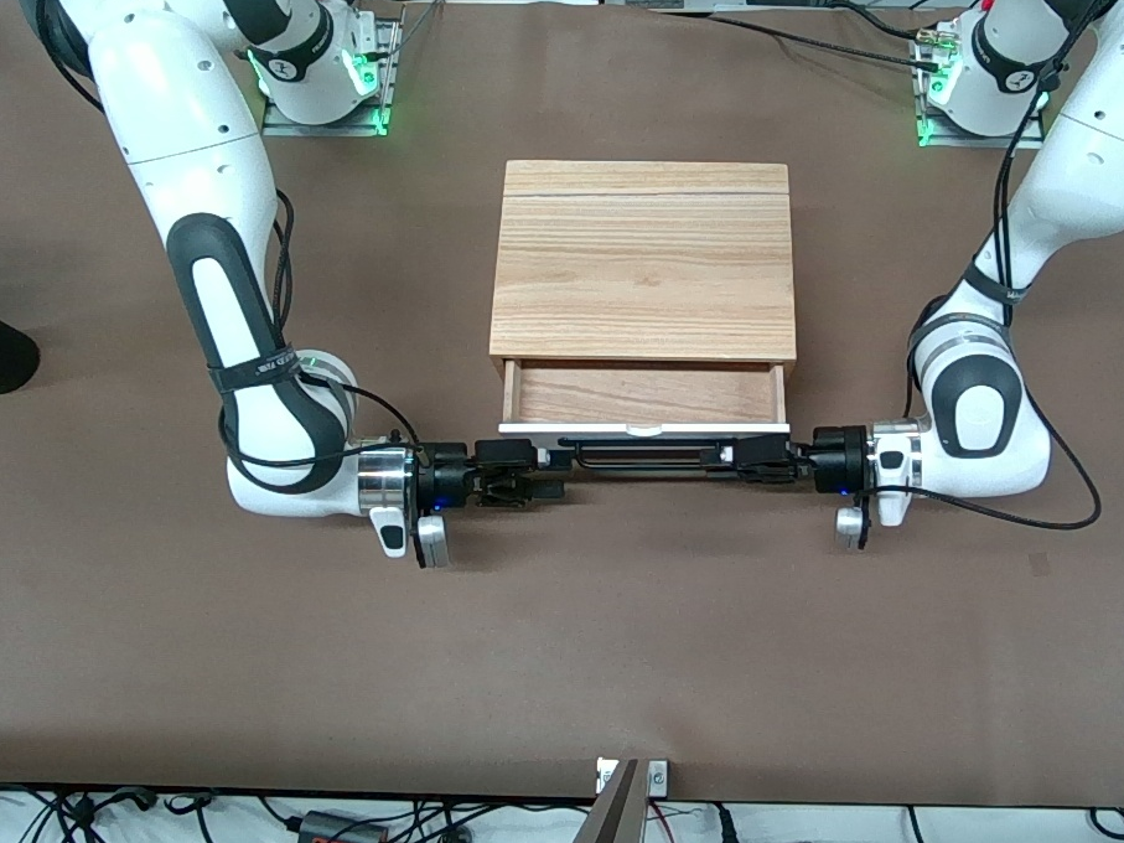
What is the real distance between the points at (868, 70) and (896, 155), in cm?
16.6
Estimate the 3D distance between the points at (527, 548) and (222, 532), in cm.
40.2
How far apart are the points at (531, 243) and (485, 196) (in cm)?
31.5
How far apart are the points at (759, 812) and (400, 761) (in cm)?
43.3
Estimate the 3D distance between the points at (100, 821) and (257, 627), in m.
0.269
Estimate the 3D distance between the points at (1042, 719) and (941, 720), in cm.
12.3
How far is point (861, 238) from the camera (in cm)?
120.4
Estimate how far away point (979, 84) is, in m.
1.196
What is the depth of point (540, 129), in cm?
126.3
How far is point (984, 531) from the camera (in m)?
1.060
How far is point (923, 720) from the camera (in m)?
0.987
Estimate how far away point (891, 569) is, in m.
1.046
